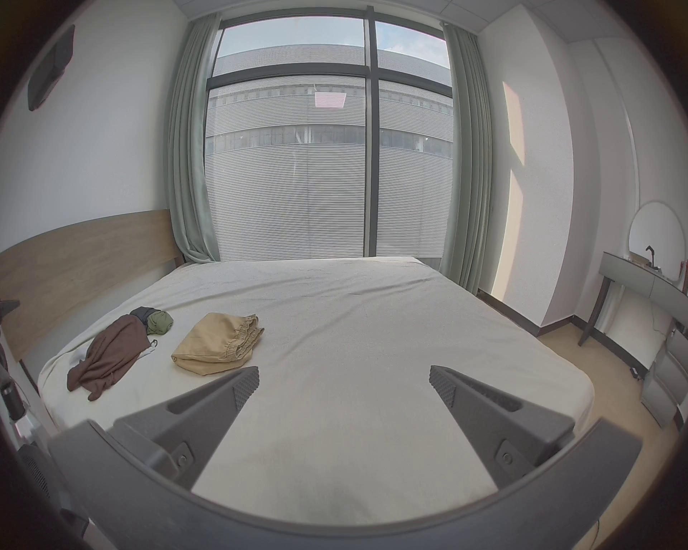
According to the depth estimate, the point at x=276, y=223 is 1.5 metres from the camera.
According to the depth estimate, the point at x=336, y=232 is 1.6 metres from the camera.
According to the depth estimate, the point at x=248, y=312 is 0.7 metres from the camera.
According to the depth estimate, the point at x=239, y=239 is 1.4 metres from the camera.
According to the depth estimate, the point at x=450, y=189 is 1.4 metres from the camera.
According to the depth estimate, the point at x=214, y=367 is 0.4 metres from the camera.
